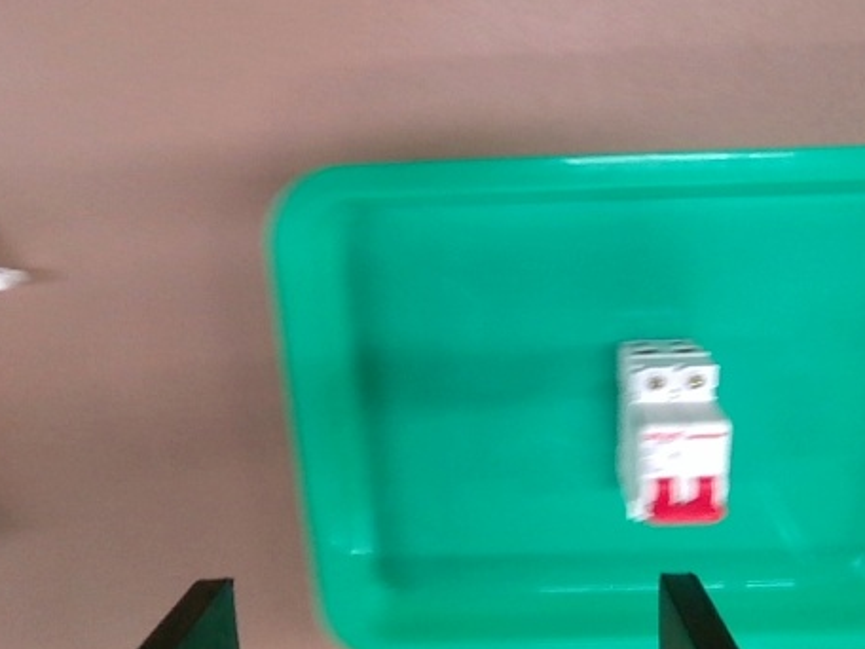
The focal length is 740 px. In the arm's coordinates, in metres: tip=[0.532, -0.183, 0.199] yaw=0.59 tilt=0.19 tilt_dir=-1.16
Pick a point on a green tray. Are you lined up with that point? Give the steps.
Green tray: pixel (460, 298)
Spot straight below the gripper: (483, 317)
Error right in the image ≈ -0.011 m
Error up in the image ≈ 0.010 m
Image right, in the arm's axes = (cos(yaw), sin(yaw)) = (cos(0.59), sin(0.59)) = (0.831, 0.556)
Image up, in the arm's axes = (-sin(yaw), cos(yaw)) = (-0.556, 0.831)
Move = error right · image right + error up · image up = -0.011 · (0.831, 0.556) + 0.010 · (-0.556, 0.831) = (-0.015, 0.002) m
New position = tip + move = (0.532, -0.183) + (-0.015, 0.002) = (0.517, -0.181) m
Length of the move = √((-0.015)² + 0.002²) = 0.015 m
Lined up (within 0.02 m)? 0.015 < 0.02, so yes
